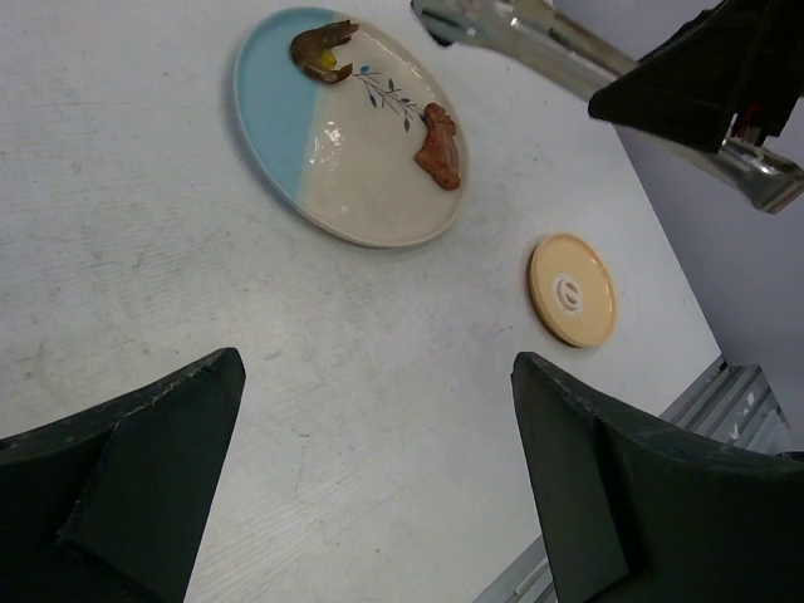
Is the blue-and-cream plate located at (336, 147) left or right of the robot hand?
Left.
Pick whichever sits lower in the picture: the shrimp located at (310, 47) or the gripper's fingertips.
The gripper's fingertips.
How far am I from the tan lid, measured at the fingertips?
Roughly 371 millimeters.
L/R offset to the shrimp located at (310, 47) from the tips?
Left by 60 millimeters.
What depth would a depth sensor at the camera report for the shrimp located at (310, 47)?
Roughly 377 millimeters.
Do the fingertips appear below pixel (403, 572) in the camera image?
No.
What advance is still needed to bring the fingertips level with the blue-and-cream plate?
Roughly 247 millimeters.
